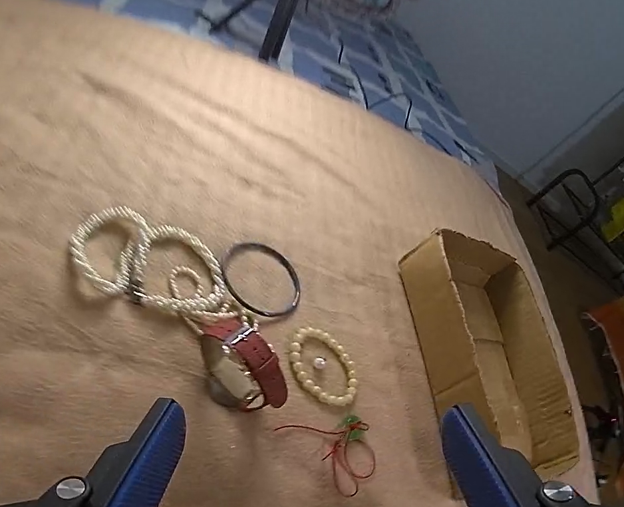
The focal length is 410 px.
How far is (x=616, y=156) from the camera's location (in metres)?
1.974

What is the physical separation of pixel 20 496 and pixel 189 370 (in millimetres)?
137

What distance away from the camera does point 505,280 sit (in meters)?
0.489

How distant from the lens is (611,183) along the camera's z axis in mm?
1939

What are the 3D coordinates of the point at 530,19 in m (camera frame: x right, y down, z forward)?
(0.946, -1.056, 1.399)

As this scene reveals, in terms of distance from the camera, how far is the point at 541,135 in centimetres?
192.0

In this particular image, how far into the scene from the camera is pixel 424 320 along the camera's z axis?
1.282 ft

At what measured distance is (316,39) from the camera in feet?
2.570

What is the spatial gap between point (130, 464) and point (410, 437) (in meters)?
0.290

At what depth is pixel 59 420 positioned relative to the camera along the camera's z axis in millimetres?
186

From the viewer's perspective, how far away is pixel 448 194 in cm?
62.1

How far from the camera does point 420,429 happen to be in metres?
0.324

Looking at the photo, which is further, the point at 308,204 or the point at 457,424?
the point at 308,204

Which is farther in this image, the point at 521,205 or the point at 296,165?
the point at 521,205

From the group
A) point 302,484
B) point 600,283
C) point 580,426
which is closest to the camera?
point 302,484

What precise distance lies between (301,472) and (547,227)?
2.151 meters

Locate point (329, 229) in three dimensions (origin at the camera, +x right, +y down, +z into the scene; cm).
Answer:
(1.8, -2.4, 40.7)

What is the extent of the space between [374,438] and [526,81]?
196.7cm

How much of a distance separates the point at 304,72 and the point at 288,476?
0.595 m

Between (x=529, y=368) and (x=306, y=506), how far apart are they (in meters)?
0.336

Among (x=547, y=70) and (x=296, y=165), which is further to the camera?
(x=547, y=70)

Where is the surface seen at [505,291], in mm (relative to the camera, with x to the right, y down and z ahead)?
(250, 44, 486)

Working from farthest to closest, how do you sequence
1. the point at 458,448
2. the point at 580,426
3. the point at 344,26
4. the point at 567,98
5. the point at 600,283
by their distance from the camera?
the point at 600,283, the point at 567,98, the point at 344,26, the point at 580,426, the point at 458,448
